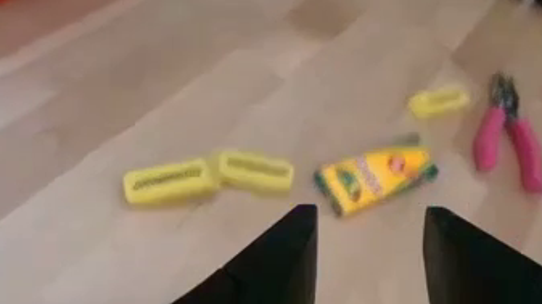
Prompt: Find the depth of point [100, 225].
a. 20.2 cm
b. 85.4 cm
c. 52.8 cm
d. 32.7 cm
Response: d

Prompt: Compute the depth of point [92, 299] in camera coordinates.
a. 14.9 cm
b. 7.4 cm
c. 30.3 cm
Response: c

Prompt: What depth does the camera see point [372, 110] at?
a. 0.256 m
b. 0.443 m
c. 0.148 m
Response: b

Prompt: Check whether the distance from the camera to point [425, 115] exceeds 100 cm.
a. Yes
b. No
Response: b

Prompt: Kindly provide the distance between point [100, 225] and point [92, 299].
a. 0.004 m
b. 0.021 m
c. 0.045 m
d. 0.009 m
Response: c

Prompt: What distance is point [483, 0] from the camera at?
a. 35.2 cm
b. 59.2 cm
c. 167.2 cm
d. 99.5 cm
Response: b

